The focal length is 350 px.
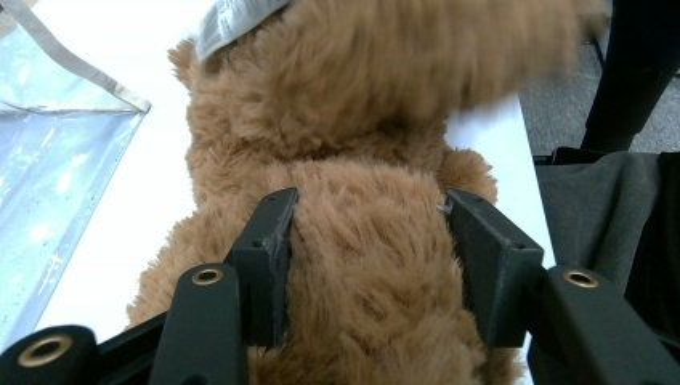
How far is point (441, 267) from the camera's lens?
9.0 cm

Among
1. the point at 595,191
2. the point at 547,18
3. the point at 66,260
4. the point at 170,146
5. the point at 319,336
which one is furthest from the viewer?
the point at 595,191

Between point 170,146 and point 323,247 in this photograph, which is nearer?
point 323,247

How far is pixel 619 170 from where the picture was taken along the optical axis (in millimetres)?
315

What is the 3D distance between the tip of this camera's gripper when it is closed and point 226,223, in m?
0.049

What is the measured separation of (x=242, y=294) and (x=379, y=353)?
0.109 ft

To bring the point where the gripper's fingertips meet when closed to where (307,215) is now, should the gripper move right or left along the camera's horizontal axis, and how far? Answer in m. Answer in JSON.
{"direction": "left", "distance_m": 0.019}

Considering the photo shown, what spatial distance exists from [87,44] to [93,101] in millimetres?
92

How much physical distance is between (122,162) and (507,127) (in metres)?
0.274

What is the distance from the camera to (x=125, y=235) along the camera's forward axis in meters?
0.226

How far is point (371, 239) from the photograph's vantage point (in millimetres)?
94

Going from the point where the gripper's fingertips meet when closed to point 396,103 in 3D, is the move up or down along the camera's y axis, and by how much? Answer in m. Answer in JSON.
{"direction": "up", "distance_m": 0.044}

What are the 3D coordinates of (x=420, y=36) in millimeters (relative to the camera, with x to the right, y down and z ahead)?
(30, -58, 129)

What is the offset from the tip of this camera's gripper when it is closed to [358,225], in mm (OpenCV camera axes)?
(-5, 2, -18)

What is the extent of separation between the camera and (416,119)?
142 mm

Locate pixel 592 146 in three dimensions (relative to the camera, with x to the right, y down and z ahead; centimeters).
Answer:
(31.9, -5.8, 43.6)

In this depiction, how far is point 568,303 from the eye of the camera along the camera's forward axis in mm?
60

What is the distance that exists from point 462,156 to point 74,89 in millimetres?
331

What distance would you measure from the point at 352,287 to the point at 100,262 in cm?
20.4

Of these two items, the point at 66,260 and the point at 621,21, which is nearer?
the point at 66,260

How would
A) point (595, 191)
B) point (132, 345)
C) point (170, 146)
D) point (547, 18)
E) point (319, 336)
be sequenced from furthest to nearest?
point (595, 191)
point (170, 146)
point (547, 18)
point (319, 336)
point (132, 345)

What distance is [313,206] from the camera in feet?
0.350

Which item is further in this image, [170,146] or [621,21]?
[621,21]

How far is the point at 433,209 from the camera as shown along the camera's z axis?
0.357ft

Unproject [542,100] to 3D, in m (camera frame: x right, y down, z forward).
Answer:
(0.628, -0.287, 1.072)

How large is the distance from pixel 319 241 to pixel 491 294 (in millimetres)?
43

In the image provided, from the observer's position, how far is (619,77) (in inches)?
14.46
